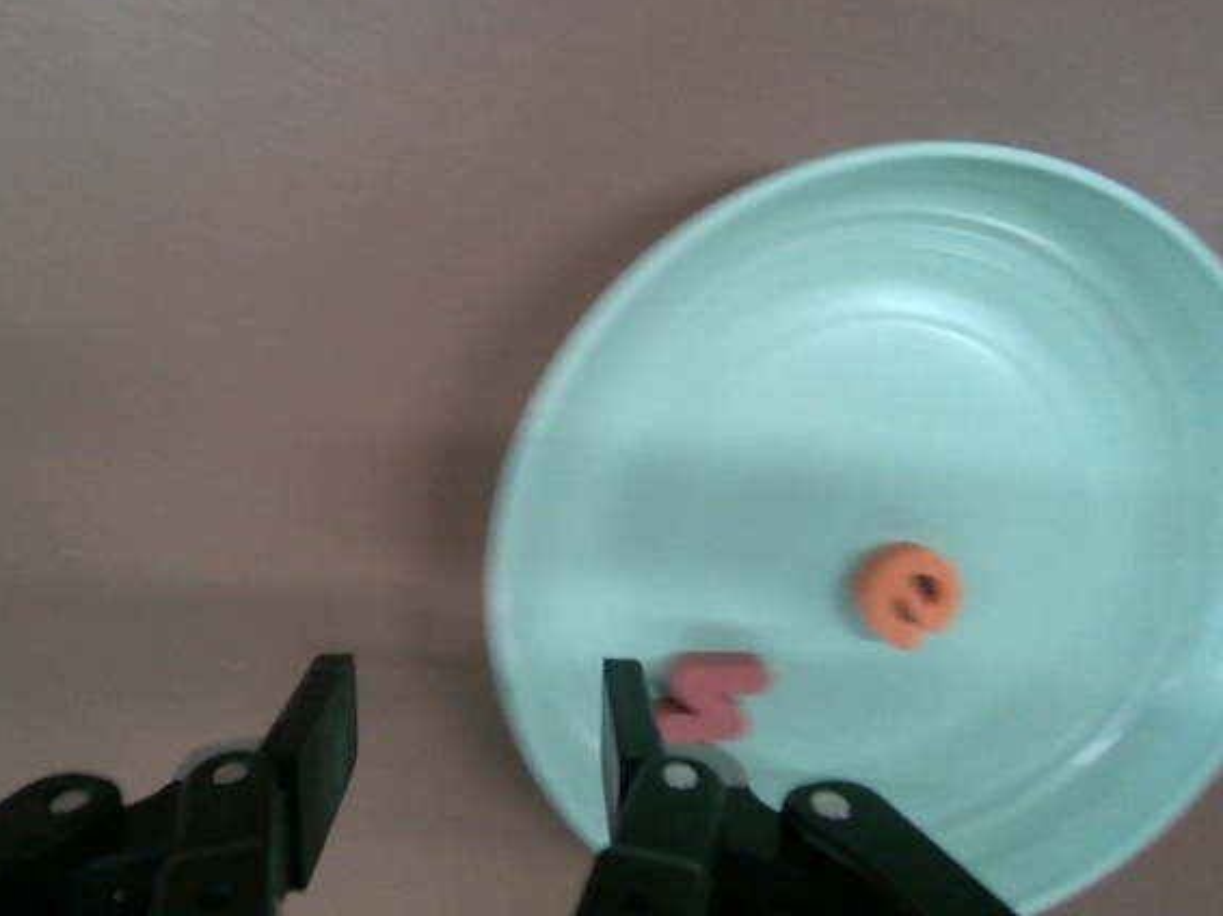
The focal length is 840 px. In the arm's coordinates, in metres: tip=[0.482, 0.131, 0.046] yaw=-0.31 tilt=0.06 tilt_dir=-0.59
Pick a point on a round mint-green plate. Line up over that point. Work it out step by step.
Round mint-green plate: pixel (947, 344)
Where the gripper would land: (480, 604)
Error right in the image ≈ 0.117 m
Error up in the image ≈ 0.067 m
Image right, in the arm's axes = (cos(yaw), sin(yaw)) = (cos(-0.31), sin(-0.31)) = (0.952, -0.305)
Image up, in the arm's axes = (-sin(yaw), cos(yaw)) = (0.305, 0.952)
Move = error right × image right + error up × image up = 0.117 × (0.952, -0.305) + 0.067 × (0.305, 0.952) = (0.132, 0.028) m
Goal = tip + move = (0.482, 0.131) + (0.132, 0.028) = (0.614, 0.159) m
Distance to move = √(0.132² + 0.028²) = 0.135 m
Lined up already (within 0.02 m)? 0.135 ≥ 0.02, so no
